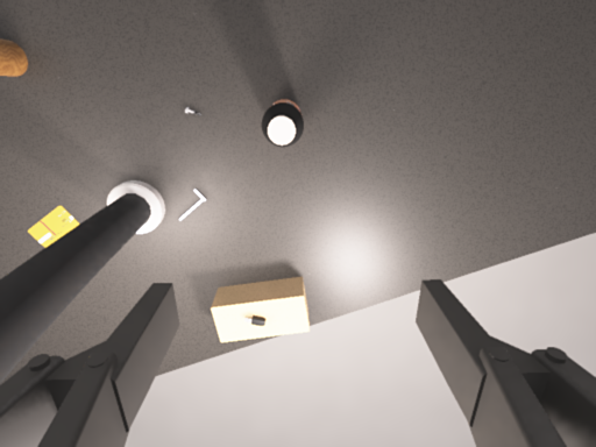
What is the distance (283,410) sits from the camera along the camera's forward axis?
1.740m

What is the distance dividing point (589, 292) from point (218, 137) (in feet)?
5.800

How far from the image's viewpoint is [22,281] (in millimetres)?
293

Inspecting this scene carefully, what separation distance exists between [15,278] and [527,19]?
698mm

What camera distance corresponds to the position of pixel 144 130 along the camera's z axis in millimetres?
534

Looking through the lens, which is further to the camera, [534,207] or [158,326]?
[534,207]

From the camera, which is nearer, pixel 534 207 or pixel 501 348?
pixel 501 348

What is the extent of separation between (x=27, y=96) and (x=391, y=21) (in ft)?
1.823

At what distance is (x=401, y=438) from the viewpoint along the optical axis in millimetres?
1838

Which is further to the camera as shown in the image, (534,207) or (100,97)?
(534,207)

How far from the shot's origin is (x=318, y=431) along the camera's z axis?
5.922 feet

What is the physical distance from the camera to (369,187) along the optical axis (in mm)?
576

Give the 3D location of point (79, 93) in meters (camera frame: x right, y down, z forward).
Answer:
(-0.332, -0.198, 0.511)

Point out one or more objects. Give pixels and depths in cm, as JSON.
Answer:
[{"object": "card", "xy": [54, 226], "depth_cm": 59.3}, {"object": "hex key", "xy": [193, 206], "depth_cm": 57.7}, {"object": "plug", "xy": [256, 320], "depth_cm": 58.4}, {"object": "bottle", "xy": [283, 125], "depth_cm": 36.9}, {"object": "box", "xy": [261, 303], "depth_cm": 58.5}]

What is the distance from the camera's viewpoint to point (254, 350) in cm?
158.5

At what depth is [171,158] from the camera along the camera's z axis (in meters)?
0.552

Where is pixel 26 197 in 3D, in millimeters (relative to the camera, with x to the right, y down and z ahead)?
(-463, -45, 572)

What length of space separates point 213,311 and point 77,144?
35.2 cm
